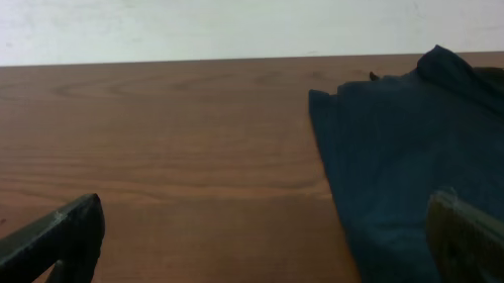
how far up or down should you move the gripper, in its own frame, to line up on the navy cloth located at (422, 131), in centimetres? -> down by 11.3
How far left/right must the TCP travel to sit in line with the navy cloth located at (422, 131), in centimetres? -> right by 17.8
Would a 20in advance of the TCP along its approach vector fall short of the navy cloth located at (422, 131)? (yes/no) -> No.
